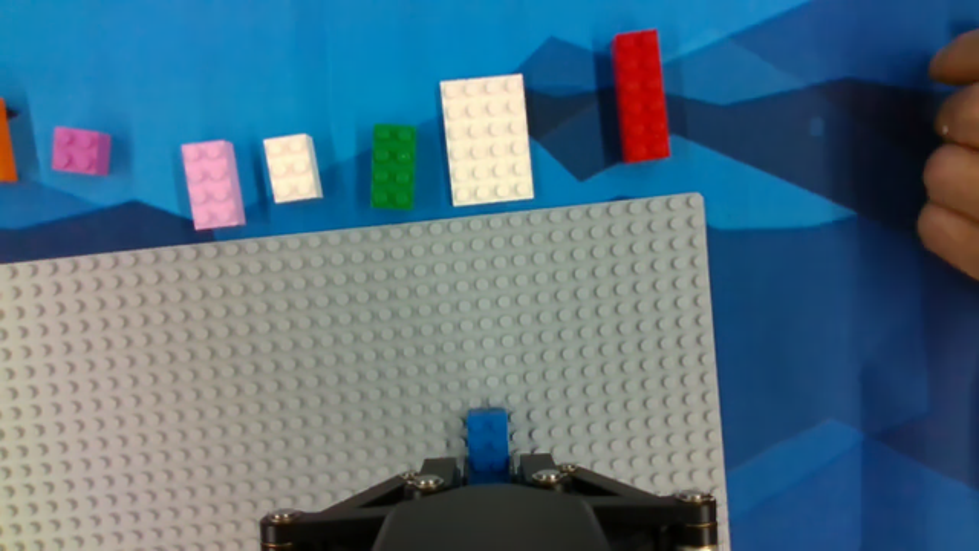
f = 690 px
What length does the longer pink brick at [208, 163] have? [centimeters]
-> 3.2 cm
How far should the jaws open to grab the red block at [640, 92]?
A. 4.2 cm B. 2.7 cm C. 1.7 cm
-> C. 1.7 cm
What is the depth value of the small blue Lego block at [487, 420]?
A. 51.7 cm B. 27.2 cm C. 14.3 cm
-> B. 27.2 cm
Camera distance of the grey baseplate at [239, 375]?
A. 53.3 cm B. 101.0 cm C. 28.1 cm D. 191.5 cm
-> C. 28.1 cm
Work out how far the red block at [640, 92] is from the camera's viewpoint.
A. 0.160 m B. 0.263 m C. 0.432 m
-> B. 0.263 m
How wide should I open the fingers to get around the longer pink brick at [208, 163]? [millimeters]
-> 18 mm
